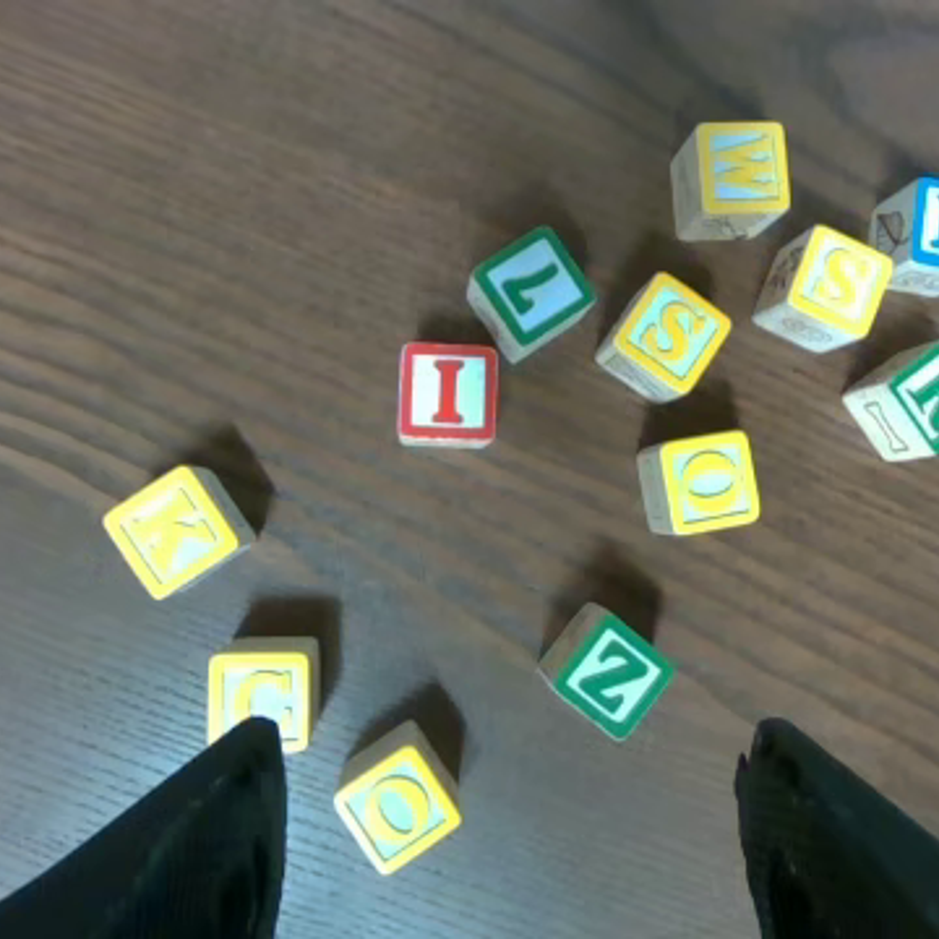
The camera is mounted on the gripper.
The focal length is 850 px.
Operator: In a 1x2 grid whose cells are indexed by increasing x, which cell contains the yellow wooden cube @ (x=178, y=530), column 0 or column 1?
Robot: column 0
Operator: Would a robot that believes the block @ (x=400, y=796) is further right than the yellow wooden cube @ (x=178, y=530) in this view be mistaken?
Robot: no
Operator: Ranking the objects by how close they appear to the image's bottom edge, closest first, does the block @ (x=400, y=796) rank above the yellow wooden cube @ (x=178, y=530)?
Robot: yes
